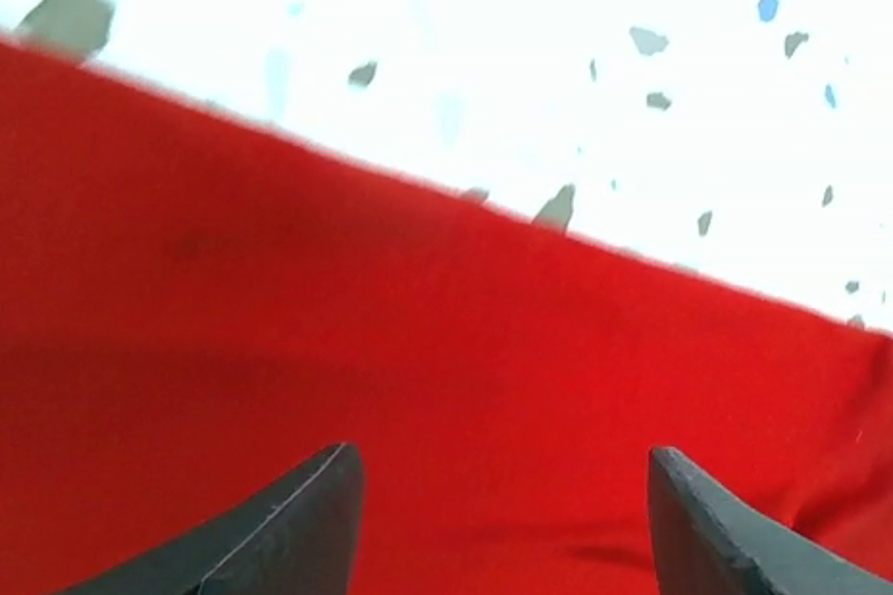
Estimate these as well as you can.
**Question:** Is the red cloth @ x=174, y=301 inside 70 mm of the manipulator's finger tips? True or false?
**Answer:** False

